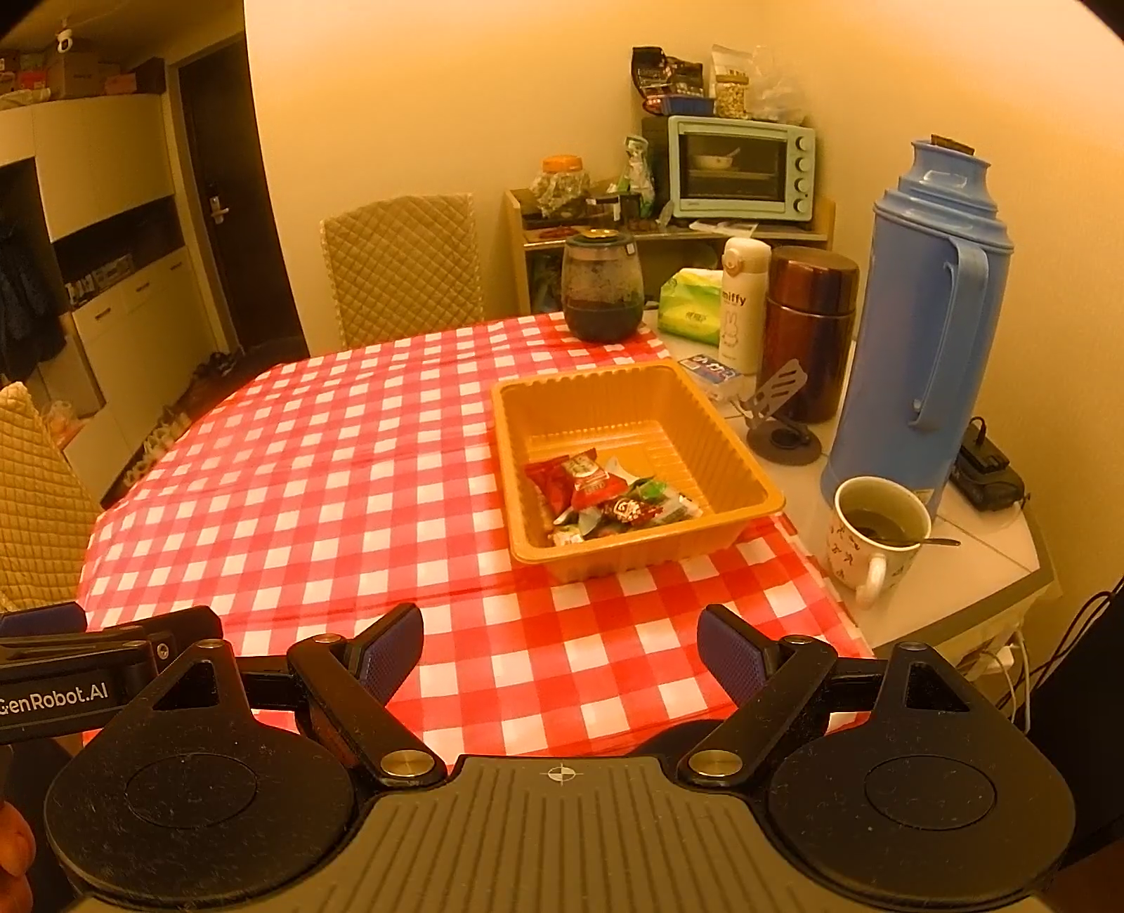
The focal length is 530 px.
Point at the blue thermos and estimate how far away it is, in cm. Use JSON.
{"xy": [921, 338], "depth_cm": 32.0}
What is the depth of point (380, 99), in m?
1.180
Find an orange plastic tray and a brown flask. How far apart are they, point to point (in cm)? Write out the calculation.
Orange plastic tray: pixel (724, 443), depth ~ 46.4 cm
Brown flask: pixel (812, 331), depth ~ 52.6 cm
Gap across the image ~ 19.0 cm
Depth gap = 52.6 - 46.4 = 6.2 cm
Total distance = sqrt(gap across the image**2 + depth gap**2) = sqrt(19.0**2 + 6.2**2) = 20.0 cm
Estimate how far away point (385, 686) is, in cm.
10.0
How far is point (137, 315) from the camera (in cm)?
195.5
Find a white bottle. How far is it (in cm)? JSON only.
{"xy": [742, 303], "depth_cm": 62.7}
